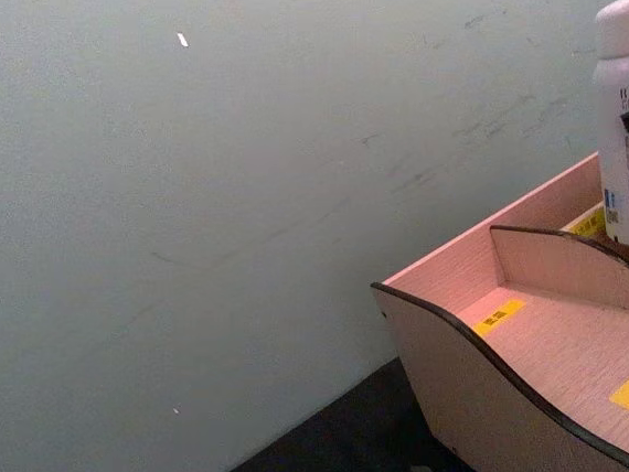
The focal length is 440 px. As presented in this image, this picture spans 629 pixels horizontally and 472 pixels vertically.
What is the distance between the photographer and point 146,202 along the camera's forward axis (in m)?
0.35

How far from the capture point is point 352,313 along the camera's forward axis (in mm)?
441

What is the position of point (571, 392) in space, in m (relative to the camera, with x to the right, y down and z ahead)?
(0.163, 0.099, 0.277)

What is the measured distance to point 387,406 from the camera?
0.41m

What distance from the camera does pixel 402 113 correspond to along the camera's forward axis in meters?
0.40

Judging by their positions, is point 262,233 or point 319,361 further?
point 319,361

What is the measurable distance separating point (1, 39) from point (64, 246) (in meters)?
0.15

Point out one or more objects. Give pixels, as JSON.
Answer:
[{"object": "box", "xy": [535, 338]}]

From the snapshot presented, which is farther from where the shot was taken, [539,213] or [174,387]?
[174,387]

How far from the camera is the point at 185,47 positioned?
32.7 centimetres

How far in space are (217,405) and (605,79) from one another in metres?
0.41

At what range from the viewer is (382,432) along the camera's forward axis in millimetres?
390

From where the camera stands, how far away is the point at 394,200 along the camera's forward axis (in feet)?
1.38

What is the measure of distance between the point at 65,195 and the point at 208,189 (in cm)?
10.7

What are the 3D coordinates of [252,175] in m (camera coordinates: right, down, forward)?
(-0.053, -0.052, 0.371)

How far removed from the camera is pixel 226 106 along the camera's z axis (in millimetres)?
348

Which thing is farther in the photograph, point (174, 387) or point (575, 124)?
point (575, 124)

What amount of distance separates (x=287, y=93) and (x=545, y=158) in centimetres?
29.4
